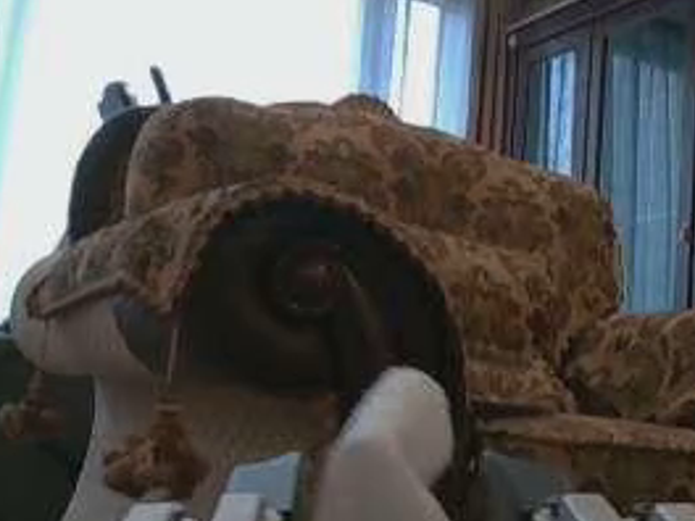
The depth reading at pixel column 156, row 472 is 0.95m.
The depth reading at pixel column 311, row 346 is 1.06m.
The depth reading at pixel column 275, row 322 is 1.04m.
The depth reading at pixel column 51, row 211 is 3.45m.
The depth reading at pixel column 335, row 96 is 4.02m.
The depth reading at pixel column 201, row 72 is 3.82m.
